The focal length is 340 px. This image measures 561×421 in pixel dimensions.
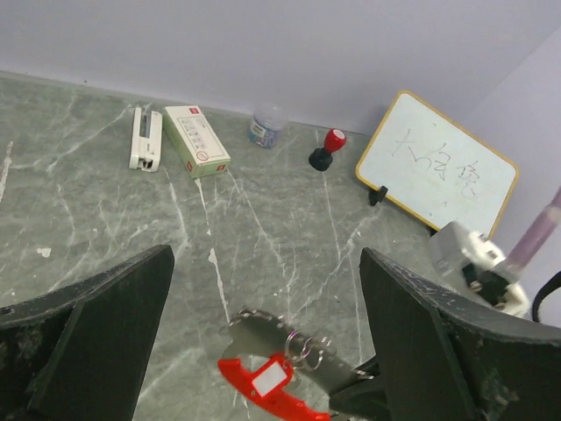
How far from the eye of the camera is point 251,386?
27.8cm

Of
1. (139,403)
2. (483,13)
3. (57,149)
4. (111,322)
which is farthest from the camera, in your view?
(483,13)

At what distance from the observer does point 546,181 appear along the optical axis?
686 millimetres

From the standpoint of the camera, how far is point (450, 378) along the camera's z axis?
2.73 inches

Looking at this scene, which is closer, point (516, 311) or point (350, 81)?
point (516, 311)

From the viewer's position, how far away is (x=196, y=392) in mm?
332

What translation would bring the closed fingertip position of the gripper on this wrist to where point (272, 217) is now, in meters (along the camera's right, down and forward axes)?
(-0.012, -0.012, 0.365)

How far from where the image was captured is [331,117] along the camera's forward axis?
0.741 metres

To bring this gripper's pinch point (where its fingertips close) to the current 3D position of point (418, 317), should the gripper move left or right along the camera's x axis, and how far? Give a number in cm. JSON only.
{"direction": "right", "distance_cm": 3.3}

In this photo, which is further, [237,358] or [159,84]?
[159,84]

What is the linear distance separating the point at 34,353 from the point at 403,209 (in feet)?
2.094

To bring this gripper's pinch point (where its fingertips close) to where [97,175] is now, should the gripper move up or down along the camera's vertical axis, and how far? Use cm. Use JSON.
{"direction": "up", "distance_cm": 6.5}

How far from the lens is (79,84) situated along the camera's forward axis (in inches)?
20.05

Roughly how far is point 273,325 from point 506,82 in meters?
0.807

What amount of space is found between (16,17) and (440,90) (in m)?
0.758

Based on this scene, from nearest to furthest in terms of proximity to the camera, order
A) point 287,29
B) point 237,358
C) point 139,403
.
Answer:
point 237,358 → point 139,403 → point 287,29

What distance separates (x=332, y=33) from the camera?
571 mm

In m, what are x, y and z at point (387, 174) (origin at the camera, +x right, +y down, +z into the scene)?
(0.202, -0.072, 0.640)

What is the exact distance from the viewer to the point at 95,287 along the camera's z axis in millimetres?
95

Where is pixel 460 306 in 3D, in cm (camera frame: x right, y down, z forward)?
(4.3, 2.2, 8.2)

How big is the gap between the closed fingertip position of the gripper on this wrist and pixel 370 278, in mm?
39

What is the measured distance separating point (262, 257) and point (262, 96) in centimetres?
33.1

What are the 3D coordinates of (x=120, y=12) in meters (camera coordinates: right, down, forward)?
(-0.215, -0.270, 0.459)

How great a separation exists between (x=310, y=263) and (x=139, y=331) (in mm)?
391

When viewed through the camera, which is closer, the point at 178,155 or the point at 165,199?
the point at 165,199

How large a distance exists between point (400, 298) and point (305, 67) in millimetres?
590

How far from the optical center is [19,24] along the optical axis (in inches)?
17.20
